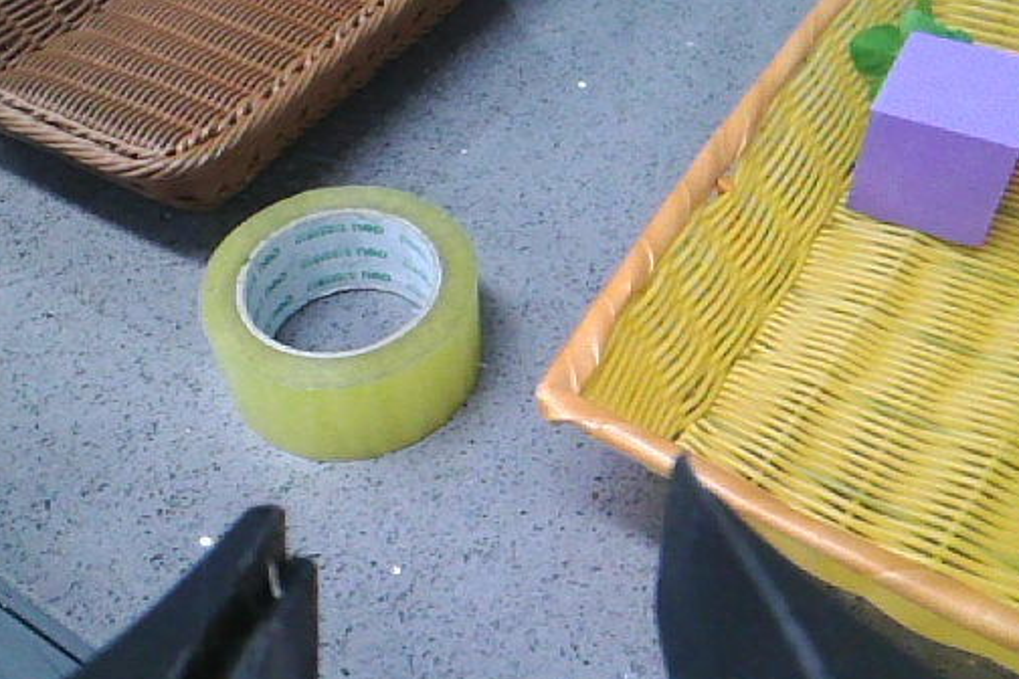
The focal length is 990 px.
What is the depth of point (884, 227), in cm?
45.1
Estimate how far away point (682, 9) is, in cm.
59.8
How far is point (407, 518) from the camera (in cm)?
37.6
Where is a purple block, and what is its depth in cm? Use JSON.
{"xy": [955, 110], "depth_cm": 41.0}
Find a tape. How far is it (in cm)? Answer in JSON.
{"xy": [360, 403], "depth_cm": 36.7}
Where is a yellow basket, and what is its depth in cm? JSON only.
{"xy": [892, 393], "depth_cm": 39.0}
